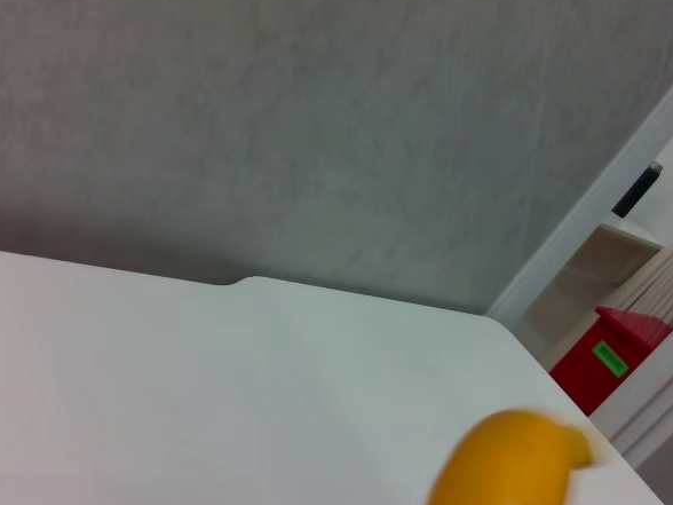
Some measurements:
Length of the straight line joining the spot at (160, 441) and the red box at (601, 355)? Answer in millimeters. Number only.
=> 1324
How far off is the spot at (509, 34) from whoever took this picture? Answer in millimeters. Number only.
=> 597
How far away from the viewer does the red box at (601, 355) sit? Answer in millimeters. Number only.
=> 1533
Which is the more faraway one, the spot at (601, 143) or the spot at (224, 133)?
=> spot at (601, 143)
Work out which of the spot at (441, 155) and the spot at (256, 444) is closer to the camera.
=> spot at (256, 444)
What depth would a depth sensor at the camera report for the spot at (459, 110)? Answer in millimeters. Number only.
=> 629
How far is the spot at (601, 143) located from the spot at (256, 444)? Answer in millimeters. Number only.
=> 507
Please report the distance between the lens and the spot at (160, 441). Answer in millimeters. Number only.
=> 400
